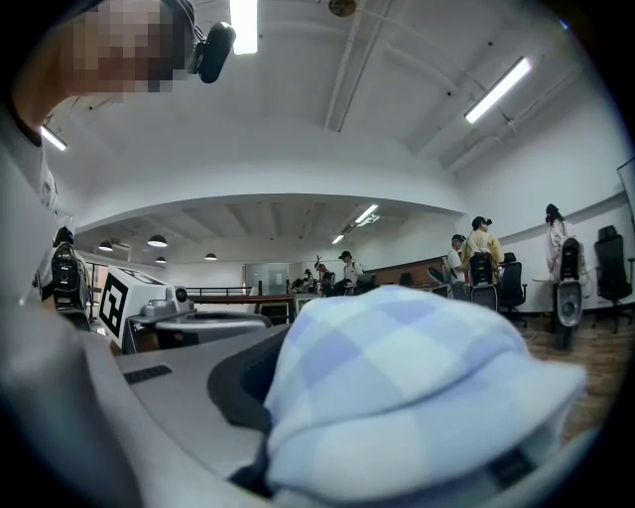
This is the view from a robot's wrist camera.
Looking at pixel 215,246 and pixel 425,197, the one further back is pixel 215,246.
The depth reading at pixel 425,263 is 11.2 feet.
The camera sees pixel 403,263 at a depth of 13.9 feet.
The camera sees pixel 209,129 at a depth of 5.2 feet.
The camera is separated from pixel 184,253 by 17.6 feet.
